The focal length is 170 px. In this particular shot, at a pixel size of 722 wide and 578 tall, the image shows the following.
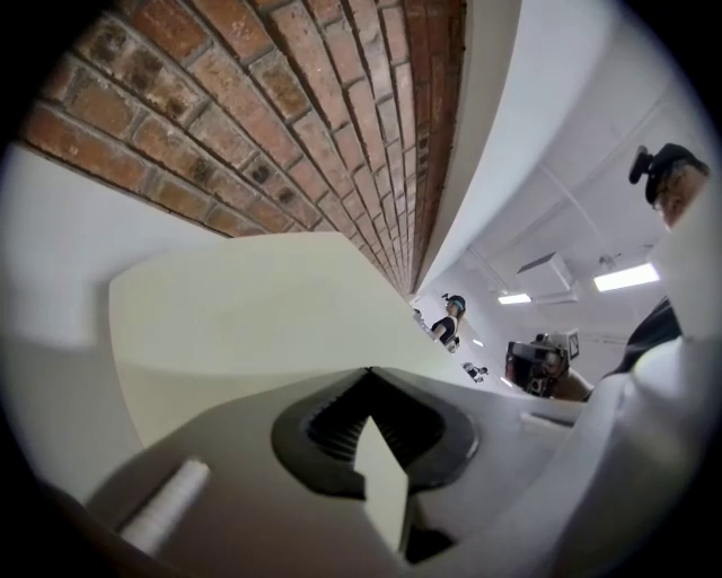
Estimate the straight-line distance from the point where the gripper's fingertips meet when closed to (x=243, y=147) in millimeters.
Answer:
350

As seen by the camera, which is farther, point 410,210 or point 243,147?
point 410,210

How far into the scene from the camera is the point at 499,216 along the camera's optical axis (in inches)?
85.00

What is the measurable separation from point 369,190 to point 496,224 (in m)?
2.995

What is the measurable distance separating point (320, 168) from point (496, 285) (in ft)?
13.936

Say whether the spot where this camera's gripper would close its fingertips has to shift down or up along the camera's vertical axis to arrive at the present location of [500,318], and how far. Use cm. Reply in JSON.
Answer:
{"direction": "down", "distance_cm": 72.6}

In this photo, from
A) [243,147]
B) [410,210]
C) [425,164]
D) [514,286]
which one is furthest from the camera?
[514,286]

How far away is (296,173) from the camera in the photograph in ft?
0.959

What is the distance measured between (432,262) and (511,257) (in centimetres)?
222.6

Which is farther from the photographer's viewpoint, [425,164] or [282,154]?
[425,164]

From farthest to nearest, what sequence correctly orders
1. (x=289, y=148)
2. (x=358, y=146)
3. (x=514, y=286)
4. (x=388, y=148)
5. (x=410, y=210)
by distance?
(x=514, y=286) → (x=410, y=210) → (x=388, y=148) → (x=358, y=146) → (x=289, y=148)

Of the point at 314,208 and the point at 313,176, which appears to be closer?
the point at 313,176

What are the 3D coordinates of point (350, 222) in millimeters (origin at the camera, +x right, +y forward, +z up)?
(-43, 546, 219)

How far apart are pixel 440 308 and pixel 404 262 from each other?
4511 mm

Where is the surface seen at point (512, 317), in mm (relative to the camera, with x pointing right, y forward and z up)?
(3530, 3207, -702)

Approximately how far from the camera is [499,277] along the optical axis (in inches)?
121.36

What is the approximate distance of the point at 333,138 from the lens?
10.70 inches

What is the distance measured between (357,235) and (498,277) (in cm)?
382.9

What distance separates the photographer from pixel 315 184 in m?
0.344

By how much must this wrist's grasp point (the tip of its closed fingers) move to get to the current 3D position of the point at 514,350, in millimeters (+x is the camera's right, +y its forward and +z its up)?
(280, 137, -65)

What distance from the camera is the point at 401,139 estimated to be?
0.360 meters

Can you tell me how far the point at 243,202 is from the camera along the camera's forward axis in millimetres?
267

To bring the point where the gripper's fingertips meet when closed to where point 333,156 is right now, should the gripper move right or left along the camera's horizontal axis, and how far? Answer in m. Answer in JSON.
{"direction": "left", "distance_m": 0.072}

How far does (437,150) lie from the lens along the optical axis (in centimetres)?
46.6

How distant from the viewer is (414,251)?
136.0 centimetres

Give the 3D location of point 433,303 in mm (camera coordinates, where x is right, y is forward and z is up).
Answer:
(2329, 5331, -496)

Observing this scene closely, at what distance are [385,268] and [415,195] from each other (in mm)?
626
